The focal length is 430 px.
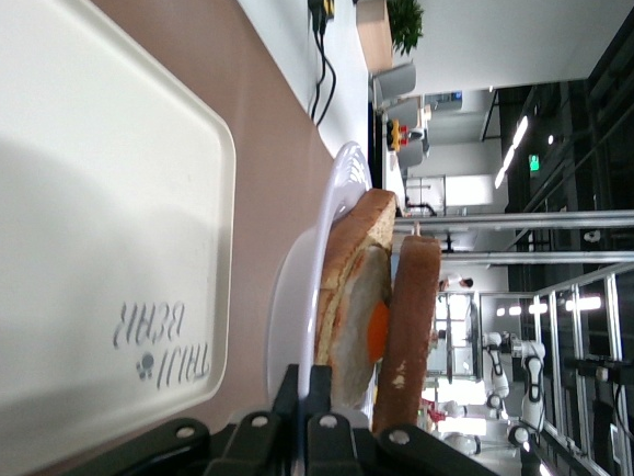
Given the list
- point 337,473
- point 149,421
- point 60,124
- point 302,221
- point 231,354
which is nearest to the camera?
point 337,473

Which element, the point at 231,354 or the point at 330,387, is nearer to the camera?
the point at 330,387

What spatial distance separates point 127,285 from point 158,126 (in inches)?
5.04

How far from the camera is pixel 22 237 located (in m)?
0.230

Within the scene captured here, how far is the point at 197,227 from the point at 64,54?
0.574 feet

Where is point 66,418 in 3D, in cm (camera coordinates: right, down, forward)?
(-14.7, 10.6, 25.2)

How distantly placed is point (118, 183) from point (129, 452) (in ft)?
0.768

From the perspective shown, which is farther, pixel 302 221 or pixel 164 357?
pixel 302 221

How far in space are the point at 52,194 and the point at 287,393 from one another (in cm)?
19.6

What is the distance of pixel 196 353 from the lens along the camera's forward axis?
0.388m

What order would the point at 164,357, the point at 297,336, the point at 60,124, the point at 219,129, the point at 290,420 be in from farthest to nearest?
the point at 219,129 > the point at 164,357 > the point at 60,124 > the point at 297,336 > the point at 290,420

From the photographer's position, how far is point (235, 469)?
0.298ft

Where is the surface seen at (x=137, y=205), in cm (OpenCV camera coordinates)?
(-13.2, -2.4, 31.7)

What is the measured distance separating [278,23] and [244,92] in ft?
0.625

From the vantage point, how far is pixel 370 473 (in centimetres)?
10.7

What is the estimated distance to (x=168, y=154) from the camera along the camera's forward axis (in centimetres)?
35.4

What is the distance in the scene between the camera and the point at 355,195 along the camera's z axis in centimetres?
22.9

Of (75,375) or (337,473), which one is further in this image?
(75,375)

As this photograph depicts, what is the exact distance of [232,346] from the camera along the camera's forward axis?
462 mm

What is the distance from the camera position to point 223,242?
17.06 inches

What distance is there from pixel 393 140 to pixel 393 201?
1.929m

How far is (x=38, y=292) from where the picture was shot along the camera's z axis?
23.8 centimetres

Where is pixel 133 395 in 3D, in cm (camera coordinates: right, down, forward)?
(-13.2, 11.3, 30.6)
